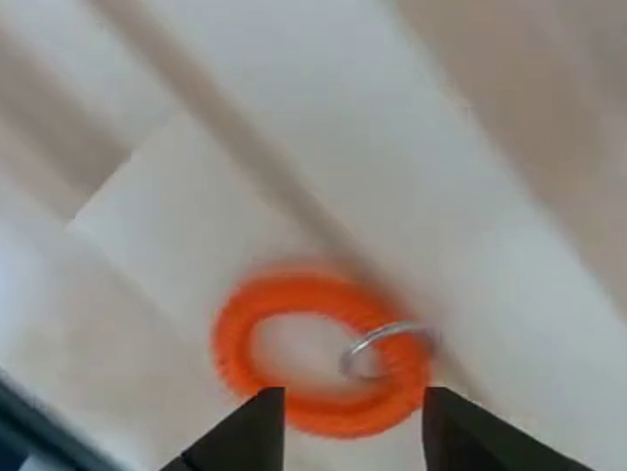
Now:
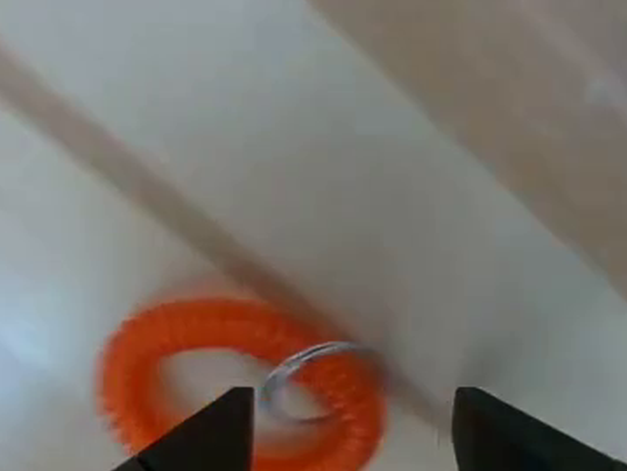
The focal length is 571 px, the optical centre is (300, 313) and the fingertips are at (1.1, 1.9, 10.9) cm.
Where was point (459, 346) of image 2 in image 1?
[490, 327]
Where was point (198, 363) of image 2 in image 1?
[291, 324]
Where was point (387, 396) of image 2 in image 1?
[430, 360]
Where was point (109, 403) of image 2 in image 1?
[219, 358]
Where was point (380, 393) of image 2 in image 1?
[426, 357]
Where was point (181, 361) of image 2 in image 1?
[277, 322]
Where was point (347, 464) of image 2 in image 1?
[394, 413]
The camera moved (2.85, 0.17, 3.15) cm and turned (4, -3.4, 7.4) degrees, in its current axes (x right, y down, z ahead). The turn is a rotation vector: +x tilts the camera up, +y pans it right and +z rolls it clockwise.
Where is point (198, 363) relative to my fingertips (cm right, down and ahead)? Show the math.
In image 1: (291, 324)
Lens distortion: small
Without the rotation = (291, 324) rotated by (-4, 3.4, -7.4) degrees = (329, 363)
Shift in x = 329 - 198 = 131 px
Pixels from centre = 329 - 300 = 29 px
Depth = (focal length * move right - pixels from centre * move ahead) / shift = (571 * 2.85 - 29 * 3.15) / 131 = (1627.35 - 91.35) / 131 = 1536 / 131 = 11.7 cm
Right of the camera = (x - centre x) * depth / focal length = (198 - 300) * 11.7 / 571 = -2.1 cm
Down from the camera = (y - centre y) * depth / focal length = (363 - 313) * 11.7 / 571 = 1.0 cm
From the fingertips = (right, down, depth) - fingertips = (-2.1, 1.0, 11.7) - (1.1, 1.9, 10.9) = (-3.2, -0.9, 0.8) cm
Between the fingers? maybe
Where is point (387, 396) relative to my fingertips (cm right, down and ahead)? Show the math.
In image 1: (430, 360)
Lens distortion: small
Without the rotation = (430, 360) rotated by (-4, 3.4, -7.4) degrees = (475, 382)
Shift in x = 475 - 387 = 88 px
Pixels from centre = 475 - 300 = 175 px
Depth = (focal length * move right - pixels from centre * move ahead) / shift = (571 * 2.85 - 175 * 3.15) / 88 = (1627.35 - 551.25) / 88 = 1076.1 / 88 = 12.2 cm
Right of the camera = (x - centre x) * depth / focal length = (387 - 300) * 12.2 / 571 = 1.9 cm
Down from the camera = (y - centre y) * depth / focal length = (396 - 313) * 12.2 / 571 = 1.8 cm
From the fingertips = (right, down, depth) - fingertips = (1.9, 1.8, 12.2) - (1.1, 1.9, 10.9) = (0.8, -0.1, 1.3) cm
Between the fingers? maybe
